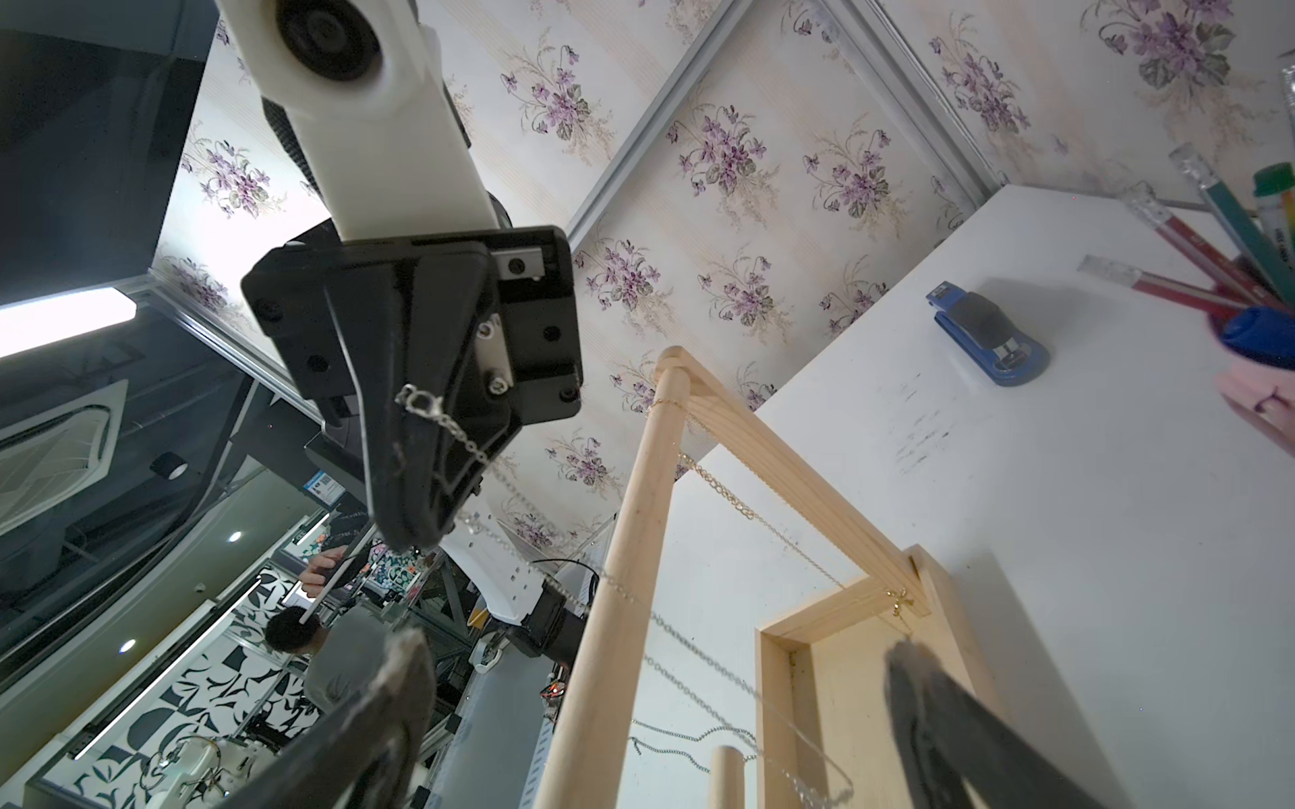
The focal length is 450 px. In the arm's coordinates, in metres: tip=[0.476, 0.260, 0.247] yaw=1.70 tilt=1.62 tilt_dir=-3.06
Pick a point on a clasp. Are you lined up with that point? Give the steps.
Clasp: pixel (420, 403)
Where the gripper would land if lowered straight down: below the picture
Gap right in the picture ~ -0.014 m
Gap up in the picture ~ 0.041 m
Picture right, in the arm's axes = (cos(yaw), sin(yaw)) = (cos(1.70), sin(1.70)) = (-0.129, 0.992)
Picture up, in the arm's axes = (-sin(yaw), cos(yaw)) = (-0.992, -0.129)
Move = gap right * picture right + gap up * picture up = -0.014 * (-0.129, 0.992) + 0.041 * (-0.992, -0.129) = (-0.039, -0.019) m
Goal = tip + move = (0.476, 0.260) + (-0.039, -0.019) = (0.437, 0.241) m
Length of the move = sqrt((-0.039)**2 + (-0.019)**2) = 0.043 m
Lined up (within 0.02 m)? 0.043 >= 0.02, so no
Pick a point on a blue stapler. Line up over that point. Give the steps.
Blue stapler: pixel (989, 330)
Where the gripper would land if lowered straight down: below the picture
Gap right in the picture ~ 0.174 m
Gap up in the picture ~ 0.295 m
Picture right, in the arm's axes = (cos(yaw), sin(yaw)) = (cos(1.70), sin(1.70)) = (-0.129, 0.992)
Picture up, in the arm's axes = (-sin(yaw), cos(yaw)) = (-0.992, -0.129)
Move = gap right * picture right + gap up * picture up = 0.174 * (-0.129, 0.992) + 0.295 * (-0.992, -0.129) = (-0.315, 0.135) m
Goal = tip + move = (0.476, 0.260) + (-0.315, 0.135) = (0.161, 0.395) m
Length of the move = sqrt((-0.315)**2 + 0.135**2) = 0.343 m
Already lined up (within 0.02 m)? 0.343 >= 0.02, so no
